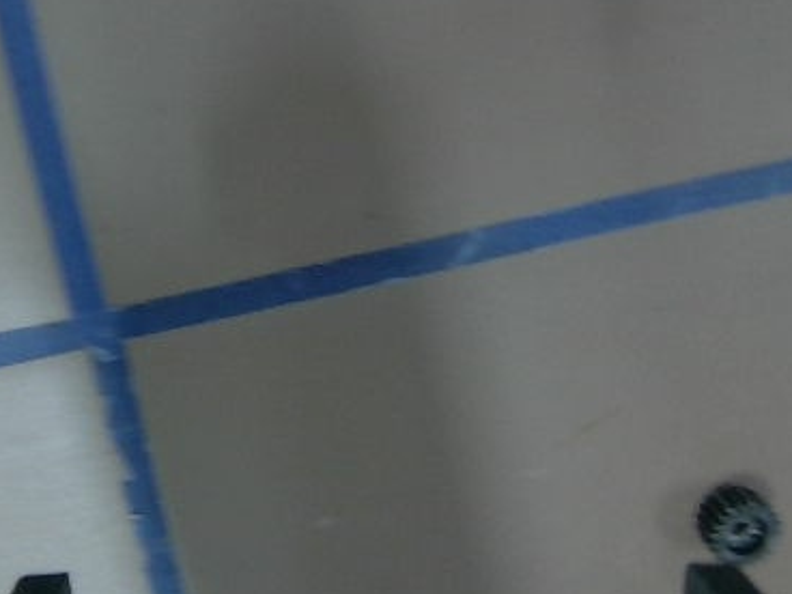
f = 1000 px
* **width across the small black bearing gear:** 2.5 cm.
* **the small black bearing gear range from camera:** 29.4 cm.
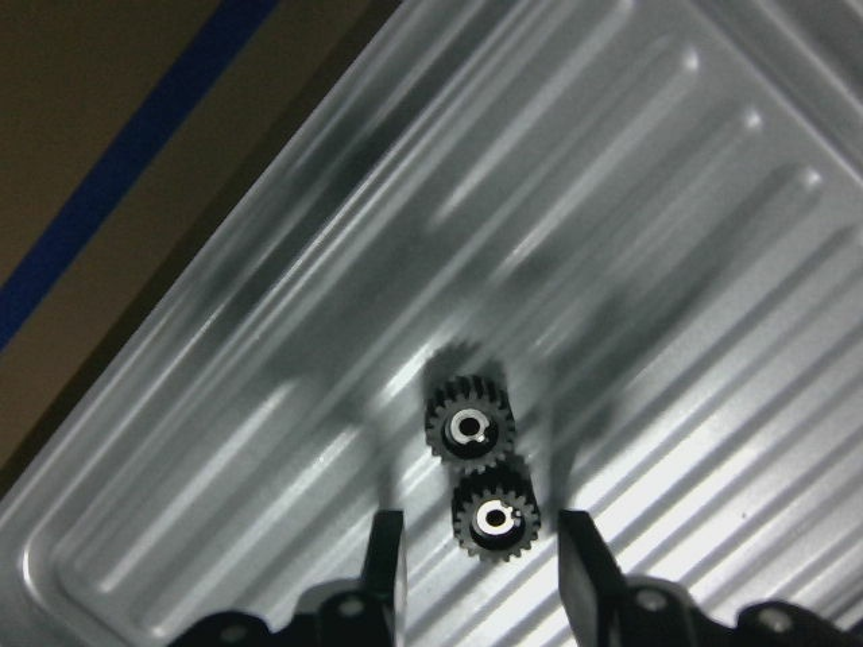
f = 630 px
* **the ribbed metal tray range from camera:** 14.4 cm.
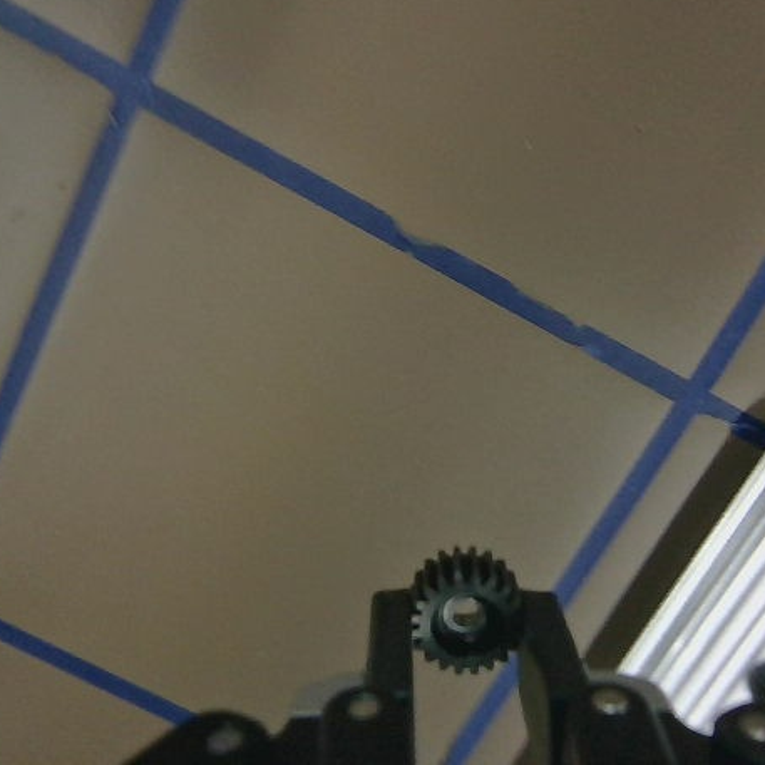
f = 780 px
* **the small black bearing gear near (464, 593) range from camera:** 14.5 cm.
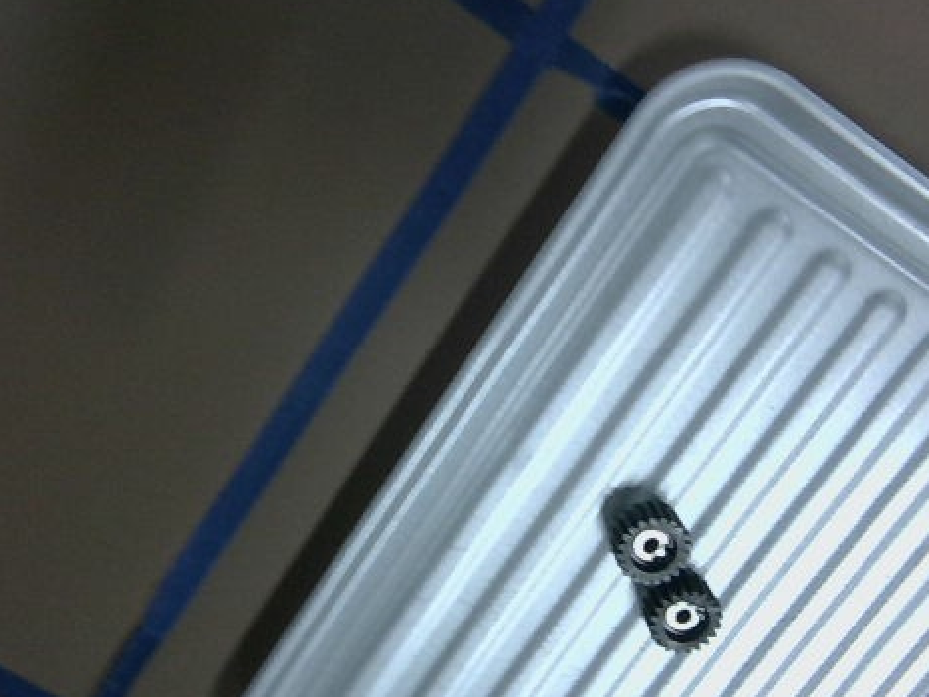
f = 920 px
* **the ribbed metal tray range from camera:** 26.3 cm.
